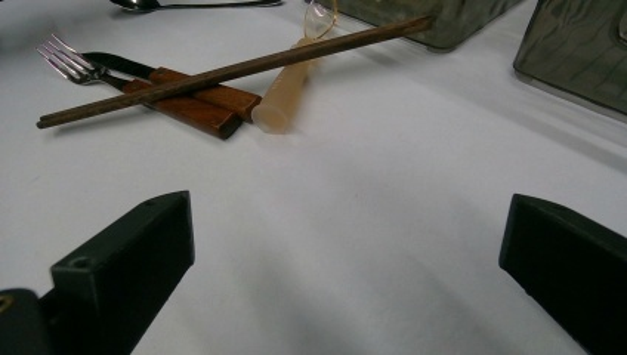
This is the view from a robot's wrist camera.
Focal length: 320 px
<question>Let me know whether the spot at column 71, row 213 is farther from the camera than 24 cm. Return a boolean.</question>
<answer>false</answer>
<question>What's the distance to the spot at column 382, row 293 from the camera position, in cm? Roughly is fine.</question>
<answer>12 cm</answer>
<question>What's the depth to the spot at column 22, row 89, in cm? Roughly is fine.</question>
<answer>26 cm</answer>
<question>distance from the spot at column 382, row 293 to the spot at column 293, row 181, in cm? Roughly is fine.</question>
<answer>7 cm</answer>
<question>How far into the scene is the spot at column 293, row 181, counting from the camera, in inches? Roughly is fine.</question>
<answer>6 in</answer>
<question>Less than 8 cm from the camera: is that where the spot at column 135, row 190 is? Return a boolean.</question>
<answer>false</answer>
